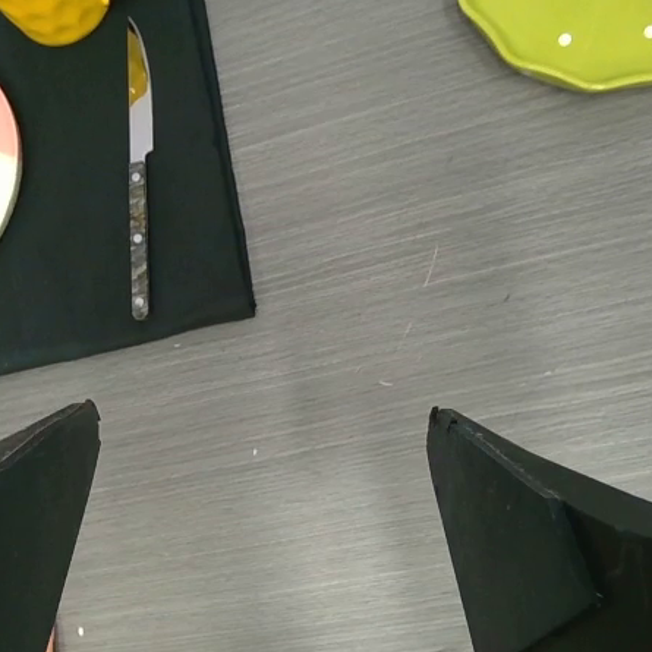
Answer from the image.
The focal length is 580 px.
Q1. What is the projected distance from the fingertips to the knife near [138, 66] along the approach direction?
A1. 35.0 cm ahead.

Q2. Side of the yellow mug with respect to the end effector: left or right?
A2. My answer: left.

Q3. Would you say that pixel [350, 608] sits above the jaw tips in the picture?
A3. No.

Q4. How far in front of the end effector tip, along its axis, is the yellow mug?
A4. About 36.9 cm, forward only.

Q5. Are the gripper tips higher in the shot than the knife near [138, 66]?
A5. No.

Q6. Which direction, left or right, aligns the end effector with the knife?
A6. Left, no doubt.

